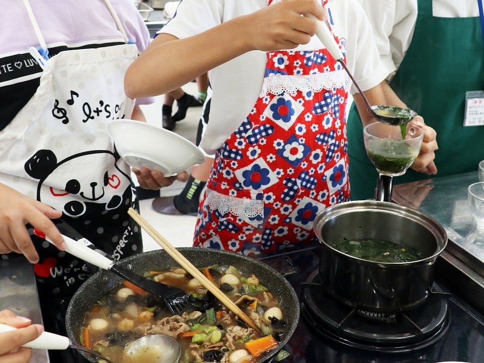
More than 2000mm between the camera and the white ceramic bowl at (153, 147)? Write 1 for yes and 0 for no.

0

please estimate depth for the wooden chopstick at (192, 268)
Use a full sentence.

The distance from the camera to the wooden chopstick at (192, 268) comes out to 1107mm.

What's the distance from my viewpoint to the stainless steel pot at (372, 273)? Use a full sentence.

The stainless steel pot at (372, 273) appears at a camera distance of 1033mm.

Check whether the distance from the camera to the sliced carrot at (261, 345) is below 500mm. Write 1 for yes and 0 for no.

0

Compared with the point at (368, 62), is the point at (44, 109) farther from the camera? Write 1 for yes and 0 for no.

0

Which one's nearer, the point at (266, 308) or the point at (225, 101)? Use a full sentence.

In this photo, of the point at (266, 308) and the point at (225, 101), the one closer to the camera is the point at (266, 308).

